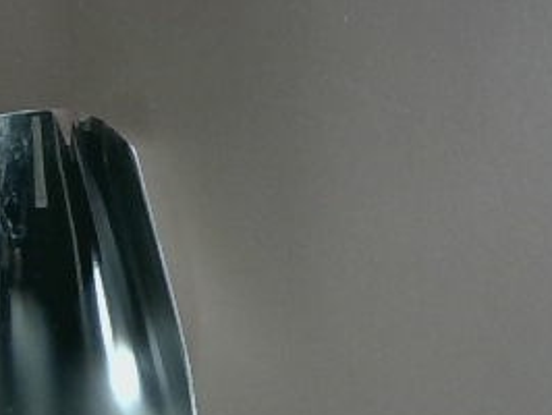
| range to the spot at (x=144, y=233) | 30.9 cm. |
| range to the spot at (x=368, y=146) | 32.0 cm. |
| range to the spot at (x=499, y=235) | 32.4 cm. |
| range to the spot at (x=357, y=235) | 32.3 cm. |
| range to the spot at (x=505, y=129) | 32.0 cm. |
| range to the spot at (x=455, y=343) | 32.7 cm. |
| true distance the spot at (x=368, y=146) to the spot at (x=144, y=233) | 7.9 cm. |
